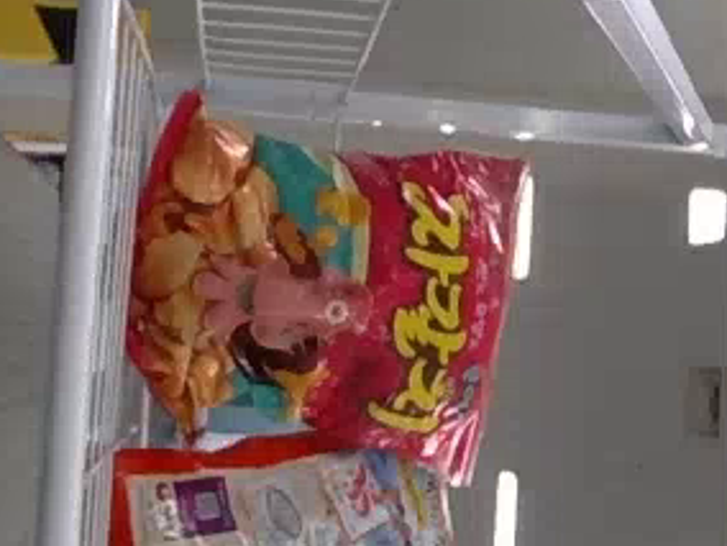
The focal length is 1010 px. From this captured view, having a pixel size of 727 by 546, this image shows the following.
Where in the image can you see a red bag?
(331, 288)

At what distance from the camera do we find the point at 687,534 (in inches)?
99.68

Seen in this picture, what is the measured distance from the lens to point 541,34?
1.620 meters

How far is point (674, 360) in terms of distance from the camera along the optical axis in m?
2.547

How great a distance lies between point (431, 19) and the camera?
160.3 cm

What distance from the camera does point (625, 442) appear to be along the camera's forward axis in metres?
2.530

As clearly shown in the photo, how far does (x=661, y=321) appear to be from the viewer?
2540mm

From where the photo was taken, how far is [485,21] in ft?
5.288
